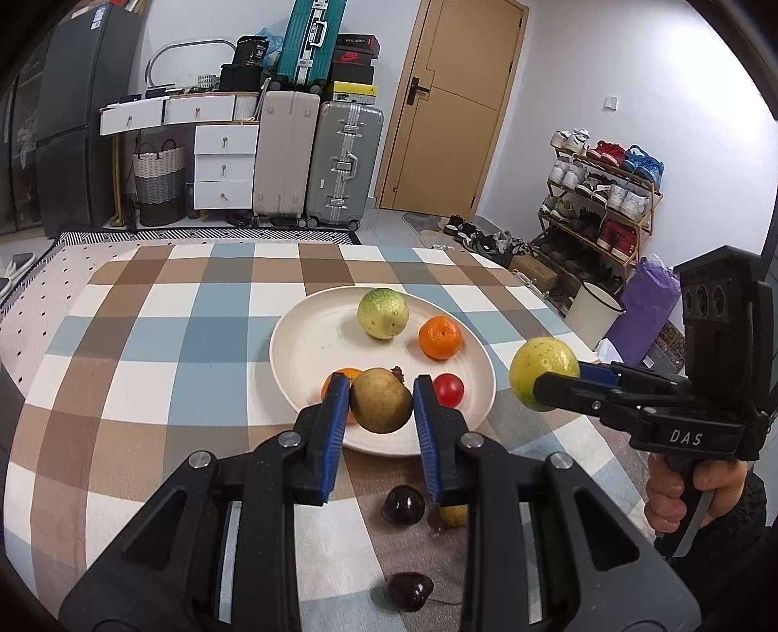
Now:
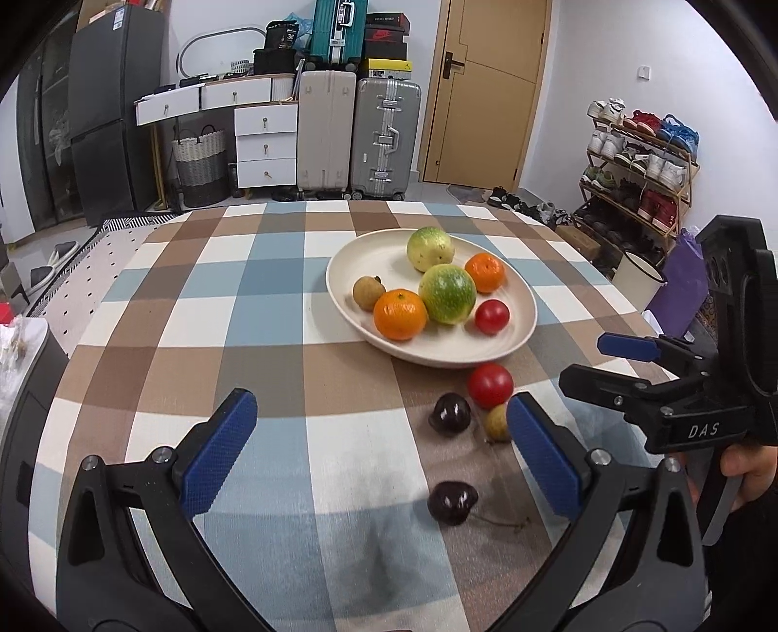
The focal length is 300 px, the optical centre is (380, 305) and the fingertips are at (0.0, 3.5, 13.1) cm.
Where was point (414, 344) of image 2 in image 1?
[362, 434]
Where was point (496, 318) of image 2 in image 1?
[450, 395]
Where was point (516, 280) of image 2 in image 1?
[473, 344]
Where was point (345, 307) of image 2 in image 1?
[290, 383]
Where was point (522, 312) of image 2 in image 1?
[479, 381]
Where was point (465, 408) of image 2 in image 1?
[418, 498]
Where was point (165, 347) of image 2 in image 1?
[108, 419]
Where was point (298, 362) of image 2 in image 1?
[243, 446]
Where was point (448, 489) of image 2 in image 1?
[403, 581]
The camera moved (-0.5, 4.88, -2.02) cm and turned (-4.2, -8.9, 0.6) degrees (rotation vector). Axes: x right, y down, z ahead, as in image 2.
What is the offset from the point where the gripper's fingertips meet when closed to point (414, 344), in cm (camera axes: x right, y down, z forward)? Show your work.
Same point in image 1: (362, 434)
Lens distortion: too large to triangulate
Depth by eye ~ 25.9 cm
Right of the camera = (x - centre x) * depth / focal length = (414 - 380) * 25.9 / 300 = 2.9 cm
Down from the camera = (y - centre y) * depth / focal length = (344 - 305) * 25.9 / 300 = 3.4 cm
From the fingertips = (right, down, depth) - fingertips = (2.9, 3.4, 25.9) - (0.0, 3.5, 13.1) = (2.9, -0.1, 12.8) cm
Would closing now pinch that exact spot? no
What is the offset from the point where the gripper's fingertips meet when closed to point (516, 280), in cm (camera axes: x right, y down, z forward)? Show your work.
Same point in image 1: (473, 344)
Lens distortion: too large to triangulate
Depth by eye ~ 32.6 cm
Right of the camera ~ 16.0 cm
Down from the camera ~ -2.9 cm
From the fingertips = (right, down, depth) - fingertips = (16.0, -2.9, 32.6) - (0.0, 3.5, 13.1) = (16.0, -6.4, 19.5) cm
Would closing now pinch that exact spot? no
